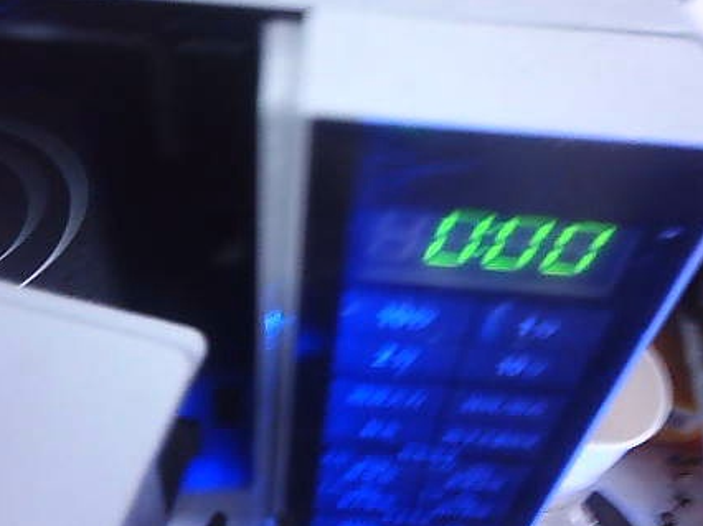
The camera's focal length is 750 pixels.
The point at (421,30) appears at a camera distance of 0.128 m.
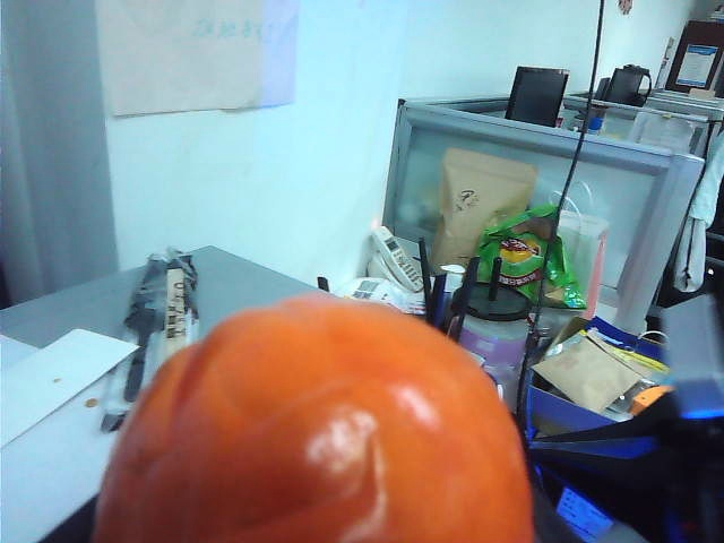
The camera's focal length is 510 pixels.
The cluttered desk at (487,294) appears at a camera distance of 0.918 m.
